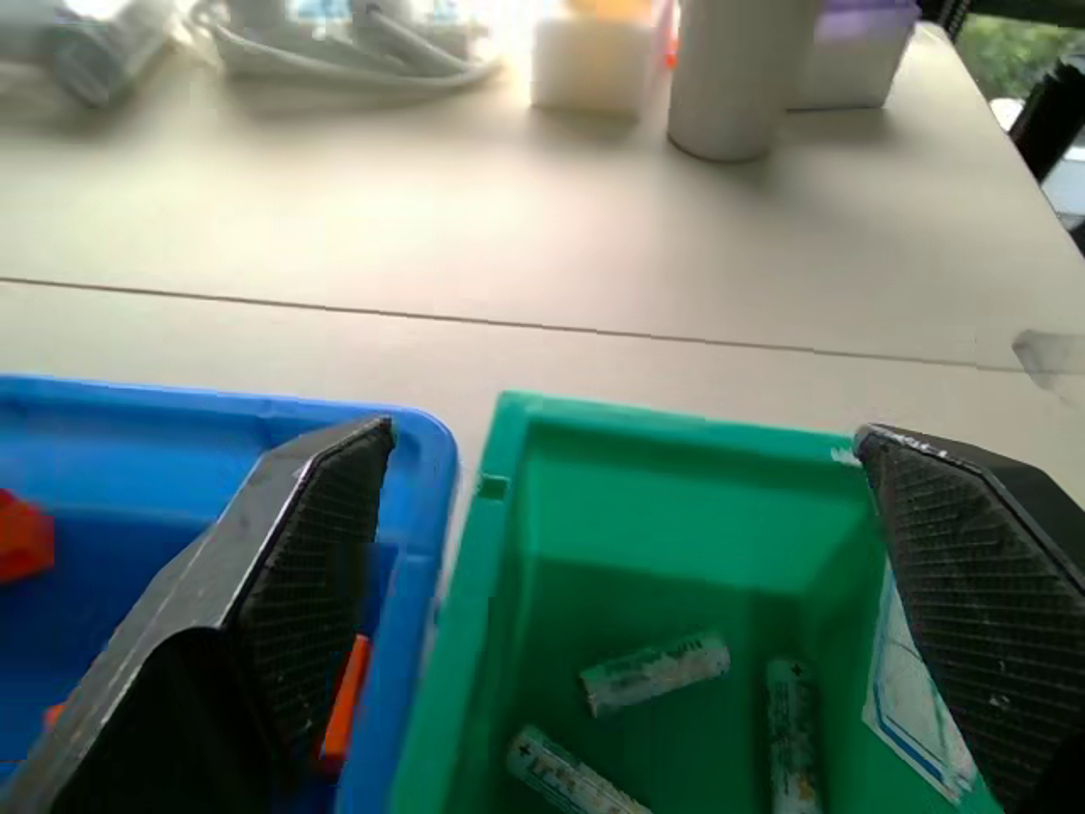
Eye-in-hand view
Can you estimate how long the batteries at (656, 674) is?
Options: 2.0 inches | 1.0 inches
2.0 inches

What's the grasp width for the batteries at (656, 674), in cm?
1.5 centimeters

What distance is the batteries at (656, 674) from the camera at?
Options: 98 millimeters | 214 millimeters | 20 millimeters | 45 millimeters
214 millimeters

